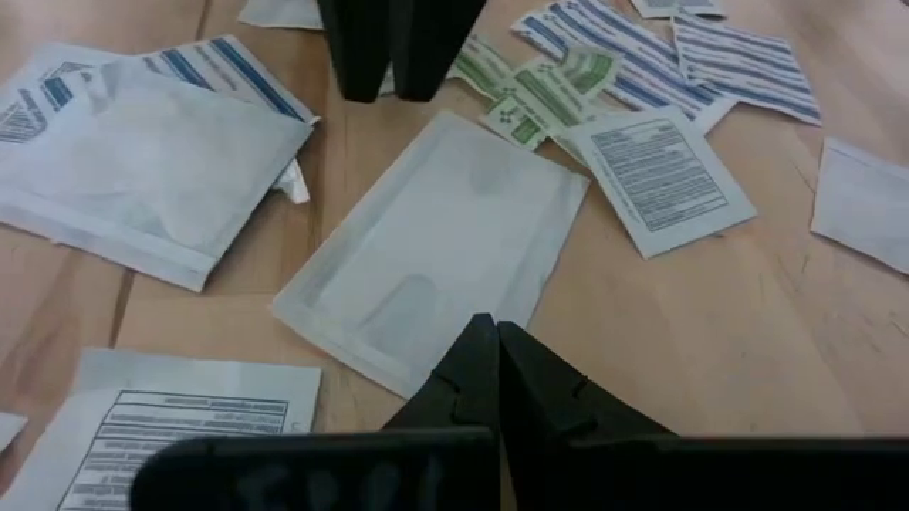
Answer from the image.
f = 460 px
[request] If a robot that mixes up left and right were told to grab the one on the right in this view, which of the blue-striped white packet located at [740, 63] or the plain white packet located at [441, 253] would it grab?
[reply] The plain white packet.
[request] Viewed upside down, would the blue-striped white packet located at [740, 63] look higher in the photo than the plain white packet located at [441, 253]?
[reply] No.
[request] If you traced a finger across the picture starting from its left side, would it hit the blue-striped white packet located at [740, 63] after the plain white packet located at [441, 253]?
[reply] Yes.
